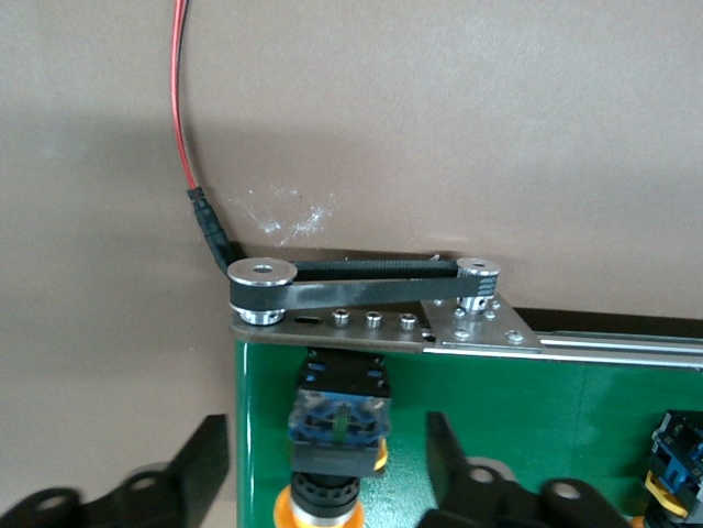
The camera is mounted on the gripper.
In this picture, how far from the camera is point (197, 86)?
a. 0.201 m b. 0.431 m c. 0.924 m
a.

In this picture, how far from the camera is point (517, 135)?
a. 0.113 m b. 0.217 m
b.

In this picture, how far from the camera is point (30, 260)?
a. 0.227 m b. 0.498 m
a.

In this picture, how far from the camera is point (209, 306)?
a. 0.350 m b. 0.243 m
b.

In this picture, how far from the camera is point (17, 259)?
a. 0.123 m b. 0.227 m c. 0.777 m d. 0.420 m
b.

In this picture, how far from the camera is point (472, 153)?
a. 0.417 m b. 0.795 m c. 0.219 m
c.

